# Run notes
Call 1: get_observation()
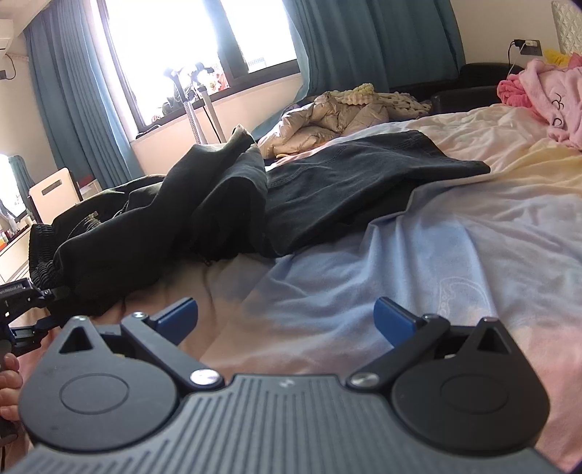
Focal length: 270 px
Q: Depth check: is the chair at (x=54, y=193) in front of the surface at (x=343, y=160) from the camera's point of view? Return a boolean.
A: False
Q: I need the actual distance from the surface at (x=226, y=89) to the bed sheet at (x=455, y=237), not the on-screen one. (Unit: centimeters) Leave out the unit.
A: 166.4
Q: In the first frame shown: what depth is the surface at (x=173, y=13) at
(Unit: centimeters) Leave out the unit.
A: 127.9
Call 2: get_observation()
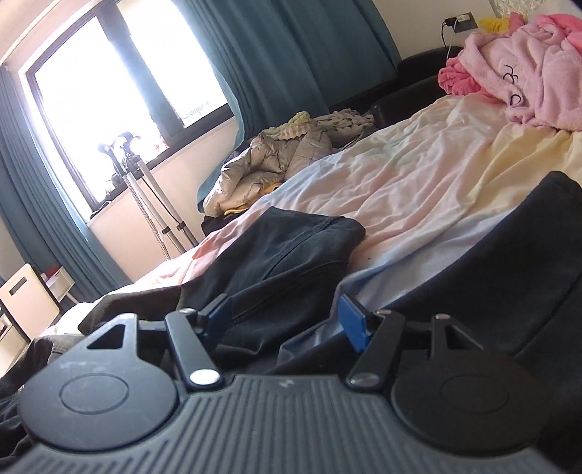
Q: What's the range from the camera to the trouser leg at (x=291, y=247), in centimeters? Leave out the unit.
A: 29.2
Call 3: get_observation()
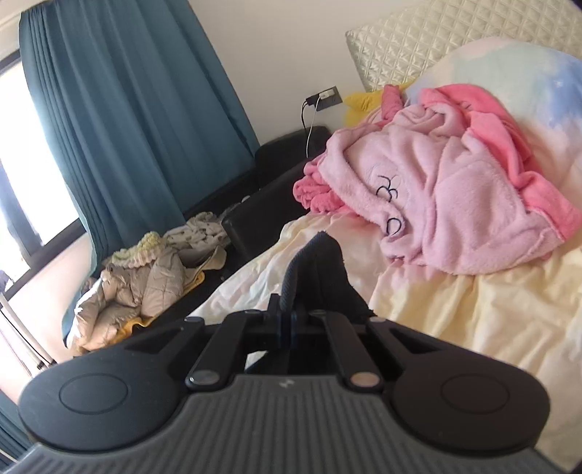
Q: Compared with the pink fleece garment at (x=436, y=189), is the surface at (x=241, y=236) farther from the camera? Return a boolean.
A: True
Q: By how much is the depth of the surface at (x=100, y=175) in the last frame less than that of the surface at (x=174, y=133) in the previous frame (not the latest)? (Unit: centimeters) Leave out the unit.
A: 41.7
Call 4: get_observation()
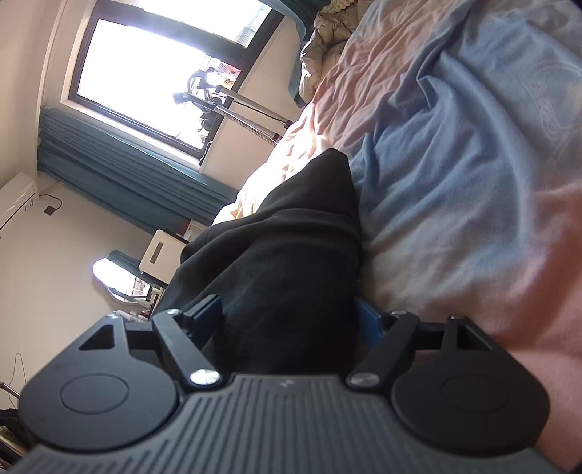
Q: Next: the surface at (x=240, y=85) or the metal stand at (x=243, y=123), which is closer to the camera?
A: metal stand at (x=243, y=123)
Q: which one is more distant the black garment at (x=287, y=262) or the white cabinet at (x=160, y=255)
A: white cabinet
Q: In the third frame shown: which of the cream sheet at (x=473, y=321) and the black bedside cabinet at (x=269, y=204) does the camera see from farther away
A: black bedside cabinet
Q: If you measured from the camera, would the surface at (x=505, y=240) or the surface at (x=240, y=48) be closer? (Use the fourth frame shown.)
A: surface at (x=505, y=240)
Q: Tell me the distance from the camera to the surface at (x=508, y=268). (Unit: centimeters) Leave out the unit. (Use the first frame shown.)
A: 16.2
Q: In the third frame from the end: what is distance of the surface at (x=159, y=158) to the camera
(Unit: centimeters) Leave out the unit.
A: 151.8
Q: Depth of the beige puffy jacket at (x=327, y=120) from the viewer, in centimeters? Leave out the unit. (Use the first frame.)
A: 109.7
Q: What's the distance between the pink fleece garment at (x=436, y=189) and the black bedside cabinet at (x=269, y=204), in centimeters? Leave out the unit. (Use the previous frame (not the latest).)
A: 65.0
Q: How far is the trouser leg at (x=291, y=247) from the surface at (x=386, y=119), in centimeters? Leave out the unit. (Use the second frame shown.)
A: 82.7
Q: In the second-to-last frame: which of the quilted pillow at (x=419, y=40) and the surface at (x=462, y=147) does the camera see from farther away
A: quilted pillow at (x=419, y=40)
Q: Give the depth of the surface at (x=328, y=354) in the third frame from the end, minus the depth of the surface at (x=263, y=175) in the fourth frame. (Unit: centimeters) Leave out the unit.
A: -33.8
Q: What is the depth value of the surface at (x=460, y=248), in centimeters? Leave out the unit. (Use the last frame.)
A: 11.0
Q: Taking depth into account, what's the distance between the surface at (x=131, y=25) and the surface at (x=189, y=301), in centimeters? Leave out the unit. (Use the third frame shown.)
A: 159.7
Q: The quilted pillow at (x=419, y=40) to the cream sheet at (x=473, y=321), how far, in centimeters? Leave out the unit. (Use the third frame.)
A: 84.3
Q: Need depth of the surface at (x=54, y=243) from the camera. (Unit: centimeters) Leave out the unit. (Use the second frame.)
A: 135.4
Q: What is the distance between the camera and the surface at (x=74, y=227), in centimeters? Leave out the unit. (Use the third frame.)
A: 112.5
